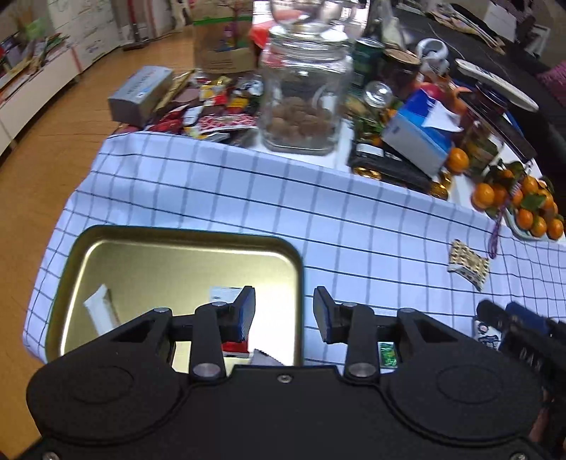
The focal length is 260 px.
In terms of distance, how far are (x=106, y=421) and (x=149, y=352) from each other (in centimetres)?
2.7

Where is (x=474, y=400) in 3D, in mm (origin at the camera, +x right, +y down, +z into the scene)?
(43, 38, 39)

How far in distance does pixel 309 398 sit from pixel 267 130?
15.43 inches

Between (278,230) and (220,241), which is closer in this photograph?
(220,241)

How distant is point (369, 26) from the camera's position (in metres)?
0.409

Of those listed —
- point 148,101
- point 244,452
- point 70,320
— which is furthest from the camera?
point 148,101

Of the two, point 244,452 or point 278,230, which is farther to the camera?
point 278,230

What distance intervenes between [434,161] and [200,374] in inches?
15.74

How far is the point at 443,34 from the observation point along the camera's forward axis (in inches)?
34.85

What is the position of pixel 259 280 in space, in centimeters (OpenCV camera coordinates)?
(-3.0, 5.7, 29.8)

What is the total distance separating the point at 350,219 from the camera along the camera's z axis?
0.337m

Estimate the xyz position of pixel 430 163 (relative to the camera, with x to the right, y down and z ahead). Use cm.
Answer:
(21.8, -10.2, 34.7)

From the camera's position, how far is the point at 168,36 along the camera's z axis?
5.303 feet

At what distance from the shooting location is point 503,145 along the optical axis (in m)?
0.333

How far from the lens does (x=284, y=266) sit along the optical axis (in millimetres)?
306

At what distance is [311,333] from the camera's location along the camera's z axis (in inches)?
10.64

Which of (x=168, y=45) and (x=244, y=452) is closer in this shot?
(x=244, y=452)

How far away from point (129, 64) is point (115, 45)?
71.9cm

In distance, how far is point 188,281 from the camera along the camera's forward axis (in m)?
0.292

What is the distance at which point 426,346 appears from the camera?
2.56 inches

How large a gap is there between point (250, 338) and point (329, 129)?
30.8cm

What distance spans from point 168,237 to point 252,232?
0.107m

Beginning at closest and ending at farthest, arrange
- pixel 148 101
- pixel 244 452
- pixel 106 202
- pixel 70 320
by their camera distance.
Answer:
pixel 244 452, pixel 70 320, pixel 106 202, pixel 148 101
